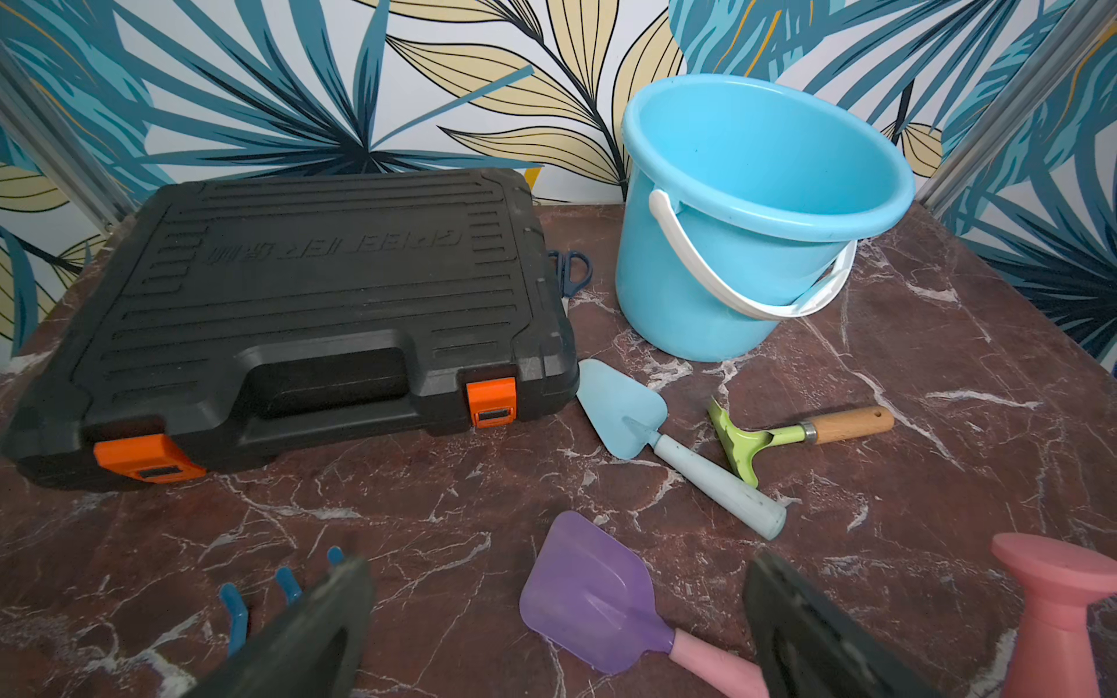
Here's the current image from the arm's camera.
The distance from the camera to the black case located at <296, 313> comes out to 298 mm.
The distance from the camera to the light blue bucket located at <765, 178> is 397 mm.
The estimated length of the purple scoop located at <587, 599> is 101 mm.
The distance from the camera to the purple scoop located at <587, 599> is 267 mm.
